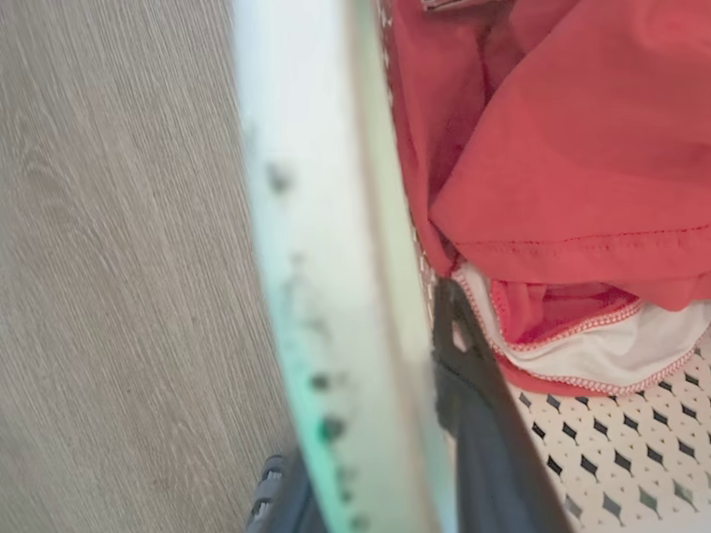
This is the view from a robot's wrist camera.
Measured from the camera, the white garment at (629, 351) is 15.7 cm away.
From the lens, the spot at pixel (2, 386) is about 43.9 cm away.
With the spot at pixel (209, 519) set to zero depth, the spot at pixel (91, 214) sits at -6.6 cm.
